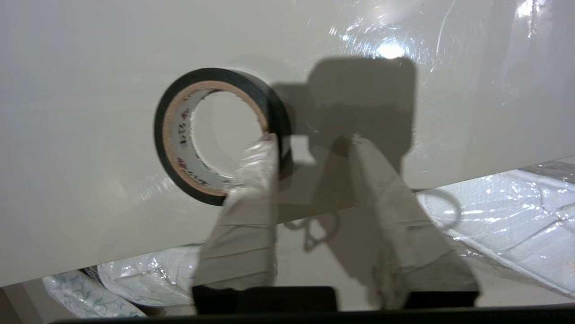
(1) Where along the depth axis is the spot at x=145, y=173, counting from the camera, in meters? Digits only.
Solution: 0.216
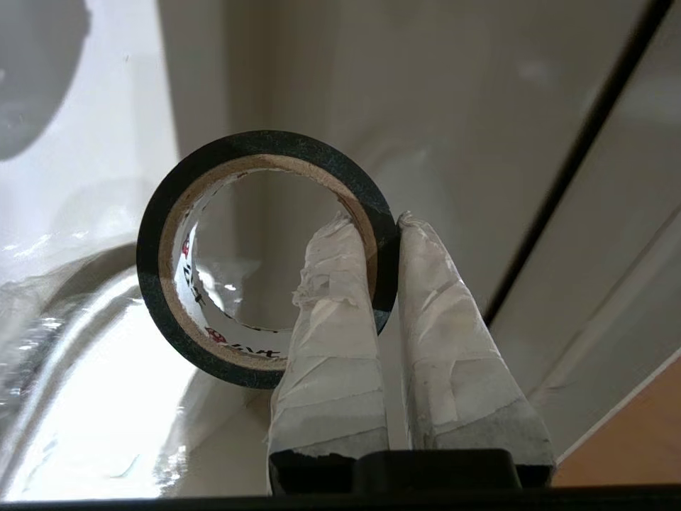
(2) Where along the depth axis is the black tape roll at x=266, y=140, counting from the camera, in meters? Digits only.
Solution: 0.121
